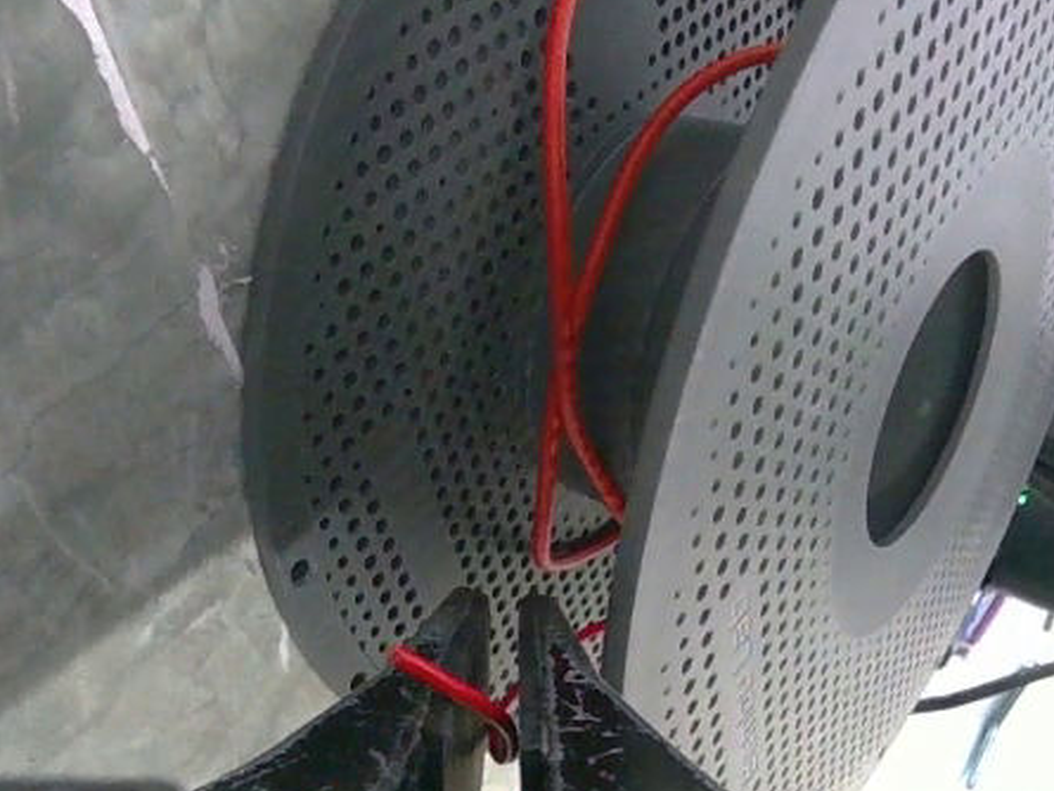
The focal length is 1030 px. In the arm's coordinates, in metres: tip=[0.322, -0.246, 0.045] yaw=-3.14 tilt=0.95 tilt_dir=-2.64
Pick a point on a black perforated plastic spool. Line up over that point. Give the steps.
Black perforated plastic spool: pixel (389, 422)
Spot straight below the gripper: (361, 540)
Error right in the picture: about 0.006 m
Error up in the picture: about 0.019 m
Picture right, in the arm's axes = (cos(yaw), sin(yaw)) = (cos(-3.14), sin(-3.14)) = (-1.000, -0.002)
Picture up, in the arm's axes = (-sin(yaw), cos(yaw)) = (0.002, -1.000)
Move = error right * picture right + error up * picture up = 0.006 * (-1.000, -0.002) + 0.019 * (0.002, -1.000) = (-0.006, -0.019) m
New position = tip + move = (0.322, -0.246) + (-0.006, -0.019) = (0.316, -0.265) m
Distance to move = sqrt((-0.006)^2 + (-0.019)^2) = 0.01992 m
Lined up before moving (within 0.02 m)? 0.01992 < 0.02, so yes
